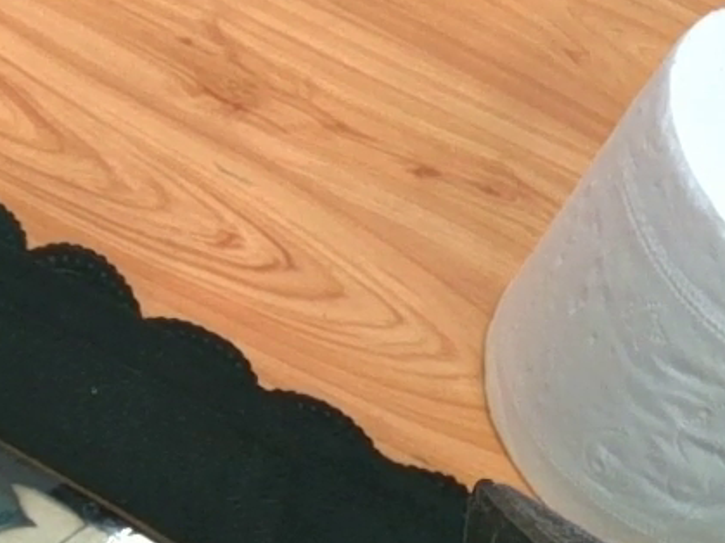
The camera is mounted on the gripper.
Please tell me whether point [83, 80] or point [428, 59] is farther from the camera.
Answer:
Between point [83, 80] and point [428, 59], the object deeper in the scene is point [428, 59].
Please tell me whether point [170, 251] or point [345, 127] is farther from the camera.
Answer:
Between point [170, 251] and point [345, 127], the object deeper in the scene is point [345, 127].
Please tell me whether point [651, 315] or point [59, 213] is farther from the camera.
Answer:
Between point [651, 315] and point [59, 213], the object deeper in the scene is point [59, 213].
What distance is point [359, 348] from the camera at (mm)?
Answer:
Point [359, 348] has a depth from the camera of 324 millimetres.
